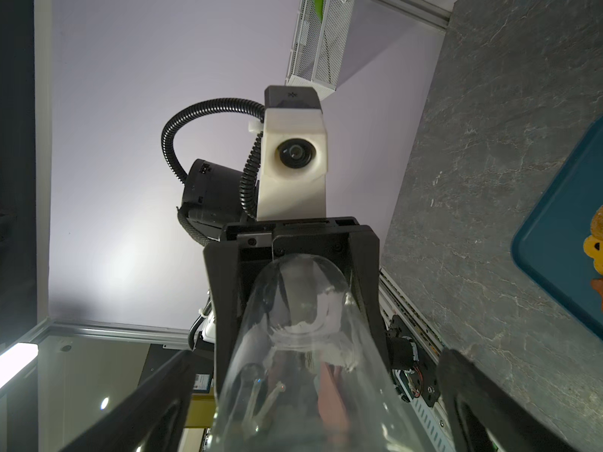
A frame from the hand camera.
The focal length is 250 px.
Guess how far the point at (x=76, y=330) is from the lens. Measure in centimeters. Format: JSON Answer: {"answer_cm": 76.8}
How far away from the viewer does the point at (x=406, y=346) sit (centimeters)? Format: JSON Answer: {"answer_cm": 55.7}
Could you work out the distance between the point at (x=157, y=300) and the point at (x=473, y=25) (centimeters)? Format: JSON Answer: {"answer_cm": 106.6}
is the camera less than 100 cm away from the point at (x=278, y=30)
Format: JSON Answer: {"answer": true}
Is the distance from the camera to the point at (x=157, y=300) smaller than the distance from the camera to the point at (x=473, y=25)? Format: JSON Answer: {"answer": false}
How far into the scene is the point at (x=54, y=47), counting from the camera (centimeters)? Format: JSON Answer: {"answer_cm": 61.4}
